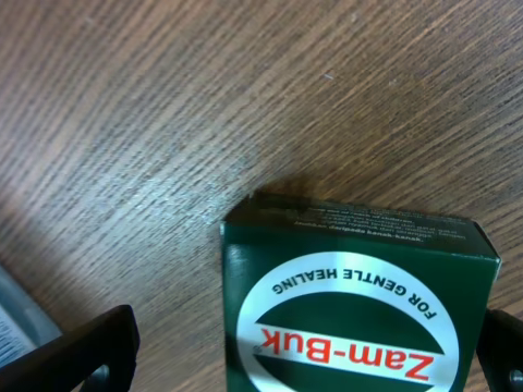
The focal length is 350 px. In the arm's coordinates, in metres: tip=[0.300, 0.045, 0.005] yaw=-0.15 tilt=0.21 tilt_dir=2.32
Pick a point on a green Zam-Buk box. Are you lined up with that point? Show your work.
Green Zam-Buk box: at (356, 282)
Spot straight below the gripper: (315, 324)
Error right in the image ≈ 0.011 m
Error up in the image ≈ 0.017 m
Image right, in the arm's axes = (cos(yaw), sin(yaw)) = (cos(-0.15), sin(-0.15)) = (0.989, -0.149)
Image up, in the arm's axes = (-sin(yaw), cos(yaw)) = (0.149, 0.989)
Move = error right · image right + error up · image up = 0.011 · (0.989, -0.149) + 0.017 · (0.149, 0.989) = (0.013, 0.015) m
New position = tip + move = (0.300, 0.045) + (0.013, 0.015) = (0.313, 0.060) m
Distance to move = √(0.013² + 0.015²) = 0.01985 m
Lined up (within 0.02 m)? 0.01985 < 0.02, so yes
